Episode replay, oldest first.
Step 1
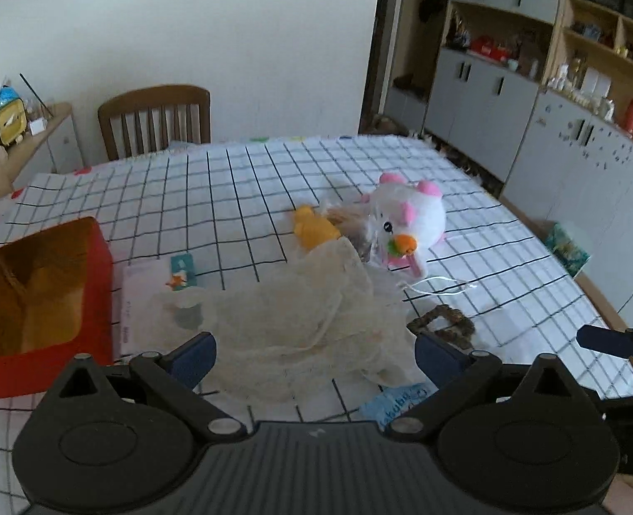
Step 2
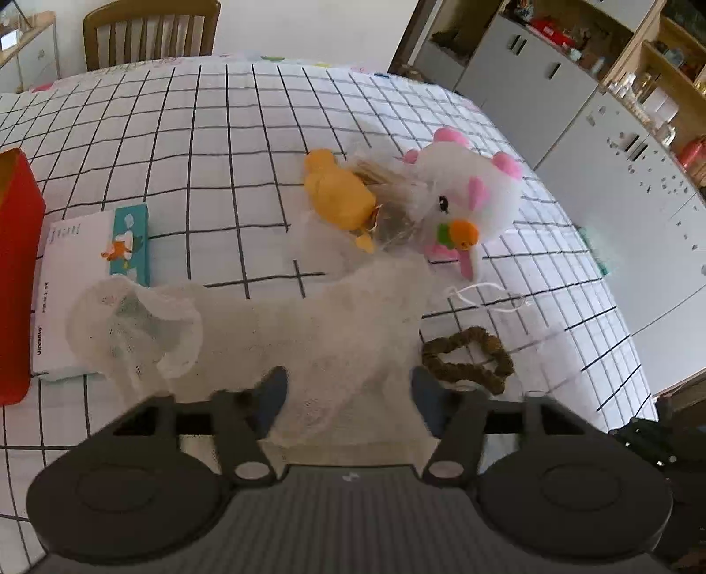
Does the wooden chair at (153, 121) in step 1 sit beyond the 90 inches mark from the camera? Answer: nope
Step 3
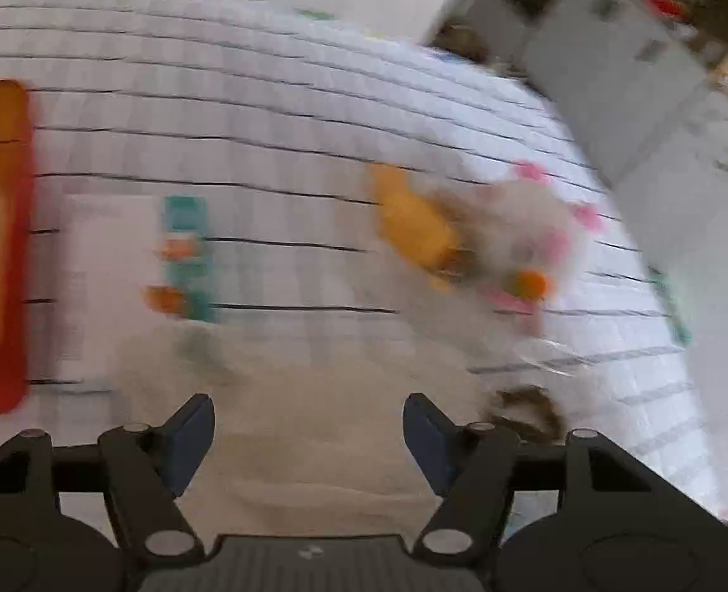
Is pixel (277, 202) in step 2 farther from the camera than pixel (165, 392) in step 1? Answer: yep
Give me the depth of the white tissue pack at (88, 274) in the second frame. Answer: 6.2 inches
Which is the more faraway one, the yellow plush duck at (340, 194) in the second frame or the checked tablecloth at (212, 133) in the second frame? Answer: the checked tablecloth
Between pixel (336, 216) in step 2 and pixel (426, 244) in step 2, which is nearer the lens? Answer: pixel (336, 216) in step 2
